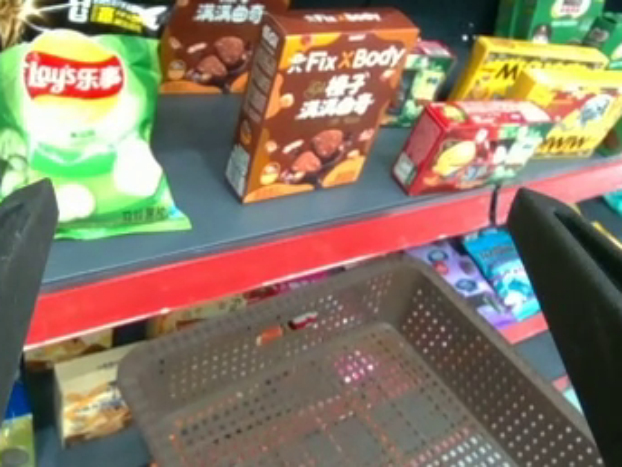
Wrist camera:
The camera is separated from the cart basket located at (x=373, y=402) by 24.6 in.
Comparing the surface at (x=292, y=98) with the surface at (x=427, y=428), the nearer to the camera is the surface at (x=292, y=98).
The distance from the camera to the surface at (x=431, y=333) is 26.2 in.
The straight-line distance between the surface at (x=132, y=431) and the cart basket located at (x=373, y=402) is 15.6 in.
Ranking the surface at (x=282, y=241) and the surface at (x=132, y=431) by depth, the farther comes out as the surface at (x=132, y=431).
